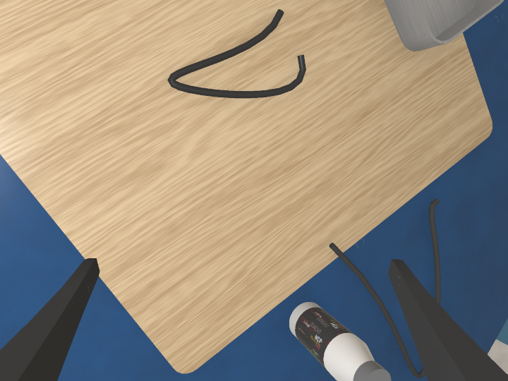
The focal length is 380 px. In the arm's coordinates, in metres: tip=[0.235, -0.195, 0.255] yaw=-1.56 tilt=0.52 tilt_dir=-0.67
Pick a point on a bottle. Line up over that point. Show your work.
Bottle: pixel (334, 345)
Going straight down, the gripper lands at: (152, 178)
Offset right in the image ≈ 0.153 m
Offset up in the image ≈ -0.155 m
Image right, in the arm's axes = (cos(yaw), sin(yaw)) = (cos(-1.56), sin(-1.56)) = (0.011, -1.000)
Image up, in the arm's axes = (-sin(yaw), cos(yaw)) = (1.000, 0.011)
Move = offset right · image right + offset up · image up = 0.153 · (0.011, -1.000) + (-0.155) · (1.000, 0.011) = (-0.153, -0.155) m
Goal = tip + move = (0.235, -0.195) + (-0.153, -0.155) = (0.082, -0.350) m
Length of the move = √((-0.153)² + (-0.155)²) = 0.218 m
Lined up before moving (within 0.02 m)? 0.218 ≥ 0.02, so no
